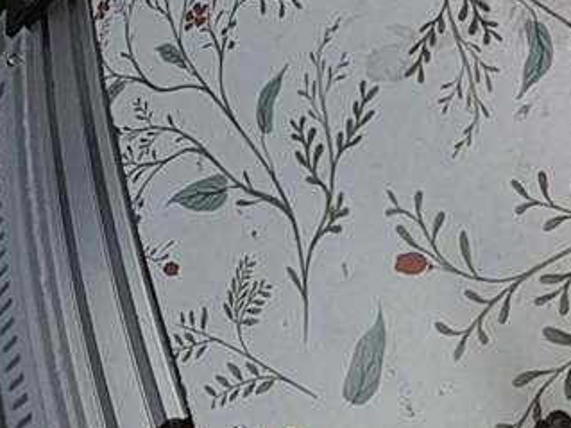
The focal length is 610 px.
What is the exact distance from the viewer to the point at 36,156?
33.6 cm

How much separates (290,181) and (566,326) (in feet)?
0.356

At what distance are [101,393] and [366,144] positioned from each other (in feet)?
0.513

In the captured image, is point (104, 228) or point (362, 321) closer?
point (362, 321)

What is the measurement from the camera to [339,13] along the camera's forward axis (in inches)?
8.89

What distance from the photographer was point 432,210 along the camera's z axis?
0.182 m

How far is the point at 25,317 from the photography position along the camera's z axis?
299 mm

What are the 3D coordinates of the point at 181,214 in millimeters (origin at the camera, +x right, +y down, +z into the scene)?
(-42, 0, 248)

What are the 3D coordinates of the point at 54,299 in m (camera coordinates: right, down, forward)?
(-0.114, 0.044, 0.288)

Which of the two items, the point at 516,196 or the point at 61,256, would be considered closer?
the point at 516,196

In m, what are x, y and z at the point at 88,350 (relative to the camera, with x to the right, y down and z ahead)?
(-0.089, 0.062, 0.263)

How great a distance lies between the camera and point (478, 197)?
0.174 metres

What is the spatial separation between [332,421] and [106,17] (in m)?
0.260

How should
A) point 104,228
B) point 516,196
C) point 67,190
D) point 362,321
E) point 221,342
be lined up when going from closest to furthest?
1. point 516,196
2. point 362,321
3. point 221,342
4. point 104,228
5. point 67,190

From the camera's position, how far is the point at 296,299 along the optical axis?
0.205 m

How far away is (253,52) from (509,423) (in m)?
0.174

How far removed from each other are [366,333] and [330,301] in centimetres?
1.7

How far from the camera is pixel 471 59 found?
0.186m

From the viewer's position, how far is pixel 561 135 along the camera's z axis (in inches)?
6.40

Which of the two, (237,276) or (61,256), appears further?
(61,256)

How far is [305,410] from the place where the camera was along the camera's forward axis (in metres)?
0.192

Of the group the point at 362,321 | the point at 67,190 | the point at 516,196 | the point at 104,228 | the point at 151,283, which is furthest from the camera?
the point at 67,190

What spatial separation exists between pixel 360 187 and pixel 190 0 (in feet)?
0.484
